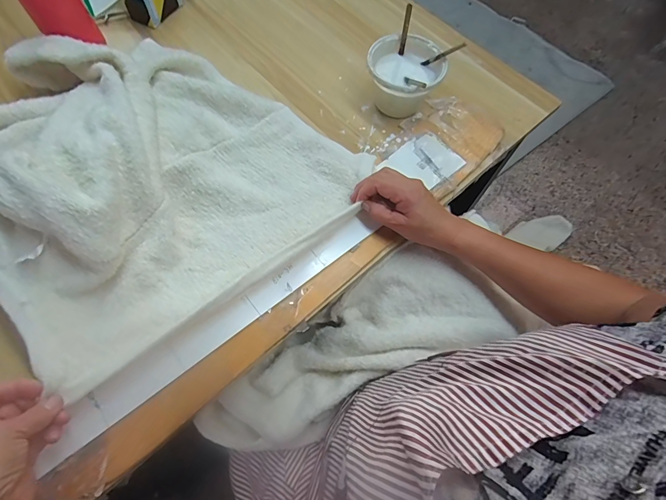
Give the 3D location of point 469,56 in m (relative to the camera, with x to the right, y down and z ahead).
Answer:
(0.236, -0.333, 0.631)

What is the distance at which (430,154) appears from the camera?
53.2 centimetres

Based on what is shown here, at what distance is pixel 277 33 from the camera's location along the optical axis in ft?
2.088

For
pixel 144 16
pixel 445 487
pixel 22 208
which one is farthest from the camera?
pixel 144 16

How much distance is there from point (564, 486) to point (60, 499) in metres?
0.426

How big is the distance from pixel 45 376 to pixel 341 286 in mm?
312

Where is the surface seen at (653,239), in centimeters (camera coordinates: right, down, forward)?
(112.4, -3.7, 128.6)

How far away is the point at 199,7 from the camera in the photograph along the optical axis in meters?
0.656

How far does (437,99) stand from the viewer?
1.934ft

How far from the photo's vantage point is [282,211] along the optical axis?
19.01 inches

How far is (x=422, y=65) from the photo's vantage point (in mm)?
541

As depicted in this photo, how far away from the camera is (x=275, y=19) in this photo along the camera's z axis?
65.5 cm

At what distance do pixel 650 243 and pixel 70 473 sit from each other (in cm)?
166.5

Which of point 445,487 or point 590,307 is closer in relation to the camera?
point 445,487

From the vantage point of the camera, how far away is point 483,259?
1.461ft

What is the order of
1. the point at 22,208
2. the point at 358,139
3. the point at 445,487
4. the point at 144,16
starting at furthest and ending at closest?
the point at 144,16
the point at 358,139
the point at 22,208
the point at 445,487

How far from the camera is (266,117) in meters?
0.541

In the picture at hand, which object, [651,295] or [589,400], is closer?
[589,400]

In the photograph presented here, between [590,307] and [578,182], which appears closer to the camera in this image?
[590,307]

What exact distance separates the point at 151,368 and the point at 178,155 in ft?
0.865

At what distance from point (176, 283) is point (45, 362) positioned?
0.455 ft

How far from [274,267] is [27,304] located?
24.9 cm

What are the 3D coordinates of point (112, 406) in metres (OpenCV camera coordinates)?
(-0.228, 0.162, 0.379)
